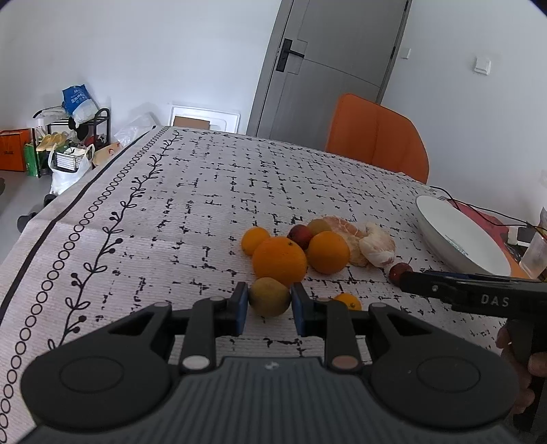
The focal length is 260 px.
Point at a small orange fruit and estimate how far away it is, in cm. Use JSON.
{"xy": [255, 235], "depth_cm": 21.0}
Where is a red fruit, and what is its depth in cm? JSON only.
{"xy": [301, 235], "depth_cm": 22.6}
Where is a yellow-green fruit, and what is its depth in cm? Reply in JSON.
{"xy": [268, 295], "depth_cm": 13.6}
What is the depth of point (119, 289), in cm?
15.0
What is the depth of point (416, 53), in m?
1.154
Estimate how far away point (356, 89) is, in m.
1.524
